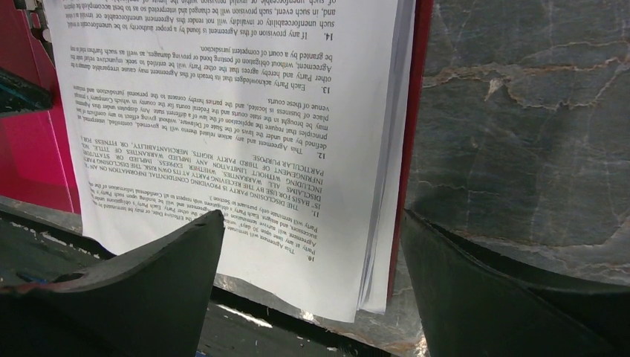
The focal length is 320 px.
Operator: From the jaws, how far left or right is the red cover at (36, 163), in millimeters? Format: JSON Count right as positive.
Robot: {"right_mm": -222}
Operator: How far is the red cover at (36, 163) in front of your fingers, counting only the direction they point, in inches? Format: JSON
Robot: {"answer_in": 3.5}
